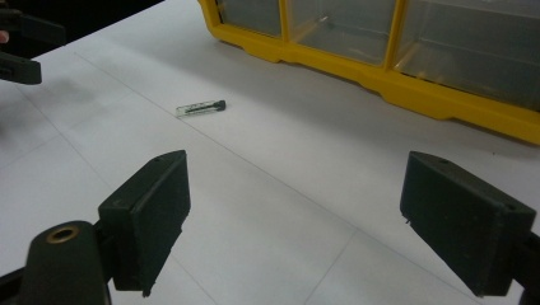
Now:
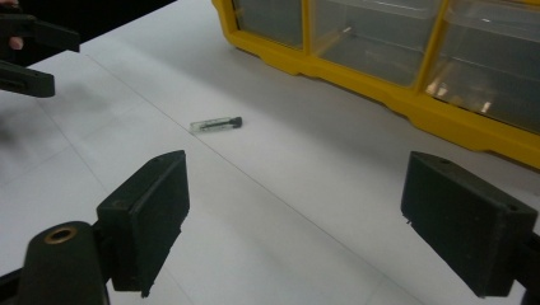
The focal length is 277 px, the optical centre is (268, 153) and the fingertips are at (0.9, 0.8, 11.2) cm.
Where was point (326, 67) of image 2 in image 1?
[304, 52]
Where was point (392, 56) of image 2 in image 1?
[364, 38]
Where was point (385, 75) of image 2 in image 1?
[358, 57]
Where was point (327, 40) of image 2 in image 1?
[305, 28]
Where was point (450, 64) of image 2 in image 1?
[417, 44]
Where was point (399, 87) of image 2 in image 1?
[370, 65]
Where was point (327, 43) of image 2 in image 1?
[305, 31]
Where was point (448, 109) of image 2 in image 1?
[416, 83]
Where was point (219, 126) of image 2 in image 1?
[204, 109]
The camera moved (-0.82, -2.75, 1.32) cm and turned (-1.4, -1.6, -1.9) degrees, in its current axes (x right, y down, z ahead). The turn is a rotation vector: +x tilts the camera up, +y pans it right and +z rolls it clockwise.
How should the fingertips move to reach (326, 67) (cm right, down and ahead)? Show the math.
Match in image 1: (304, 52)
Lens distortion: small
Without the rotation = (304, 52) rotated by (1.4, 1.6, 1.9) degrees = (316, 45)
Disparity in y = 45 - 67 = -22 px
Pixels from centre = 45 - 153 = -108 px
Depth = (focal length * move down - pixels from centre * move ahead) / disparity = (277 * (-2.75) - (-108) * 1.32) / (-22) = (-761.75 - (-142.56)) / (-22) = -619.19 / (-22) = 28.1 cm
Right of the camera = (x - centre x) * depth / focal length = (326 - 268) * 28.1 / 277 = 5.9 cm
Down from the camera = (y - centre y) * depth / focal length = (67 - 153) * 28.1 / 277 = -8.7 cm
Offset = (right, down, depth) - fingertips = (5.9, -8.7, 28.1) - (0.9, 0.8, 11.2) = (5.0, -9.5, 16.9) cm
Between the fingers? no
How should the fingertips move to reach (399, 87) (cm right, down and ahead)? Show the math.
Match in image 1: (370, 65)
Lens distortion: small
Without the rotation = (370, 65) rotated by (1.4, 1.6, 1.9) degrees = (383, 60)
Disparity in y = 60 - 87 = -27 px
Pixels from centre = 60 - 153 = -93 px
Depth = (focal length * move down - pixels from centre * move ahead) / disparity = (277 * (-2.75) - (-93) * 1.32) / (-27) = (-761.75 - (-122.76)) / (-27) = -638.99 / (-27) = 23.7 cm
Right of the camera = (x - centre x) * depth / focal length = (399 - 268) * 23.7 / 277 = 11.2 cm
Down from the camera = (y - centre y) * depth / focal length = (87 - 153) * 23.7 / 277 = -5.6 cm
Offset = (right, down, depth) - fingertips = (11.2, -5.6, 23.7) - (0.9, 0.8, 11.2) = (10.3, -6.4, 12.5) cm
Between the fingers? no
